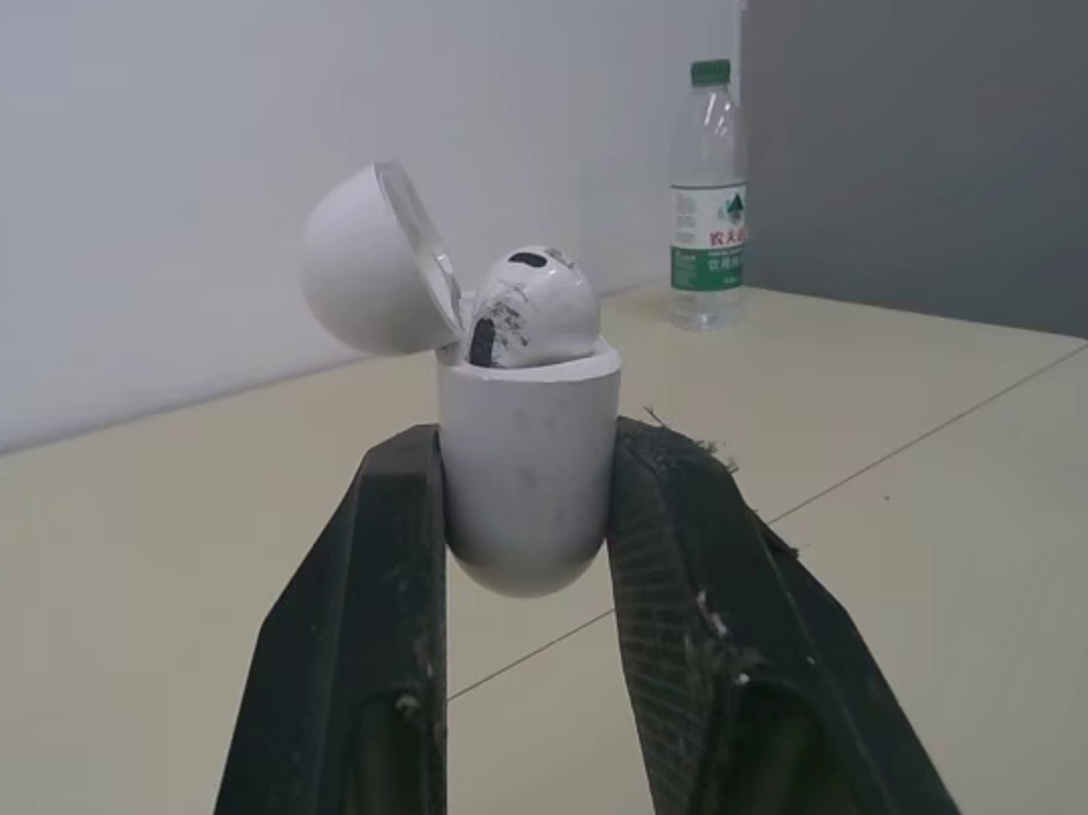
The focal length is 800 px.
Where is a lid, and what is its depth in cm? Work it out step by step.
Location: (381, 286)
Endpoints: (334, 191), (413, 350)
Apparent size = √((413 − 334)² + (350 − 191)²) = 178 px
Actual size ≈ 1.9 cm
Distance from the camera = focal length × actual size ÷ apparent size = 800 × 1.9 ÷ 178 = 8.5 cm
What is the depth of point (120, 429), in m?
0.609
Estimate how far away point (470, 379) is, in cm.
8.2
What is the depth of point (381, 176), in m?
0.082
